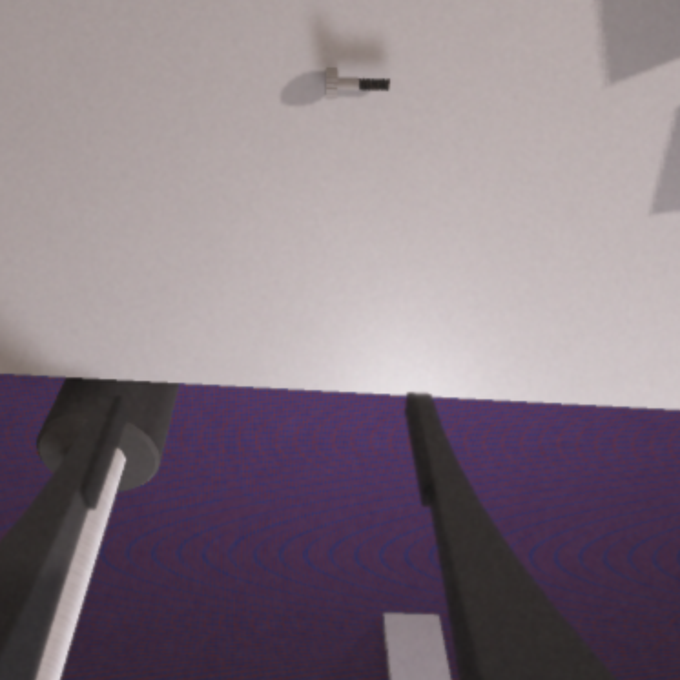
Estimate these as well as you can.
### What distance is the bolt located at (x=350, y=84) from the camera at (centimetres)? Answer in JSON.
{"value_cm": 26.8}

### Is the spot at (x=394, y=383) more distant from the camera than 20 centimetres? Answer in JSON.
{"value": true}

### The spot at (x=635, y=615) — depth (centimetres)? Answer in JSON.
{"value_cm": 224.4}

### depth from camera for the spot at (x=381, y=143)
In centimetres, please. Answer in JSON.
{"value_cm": 29.7}

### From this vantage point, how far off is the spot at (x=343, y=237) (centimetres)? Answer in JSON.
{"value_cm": 33.2}

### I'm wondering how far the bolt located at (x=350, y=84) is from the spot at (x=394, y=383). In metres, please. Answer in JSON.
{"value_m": 0.213}

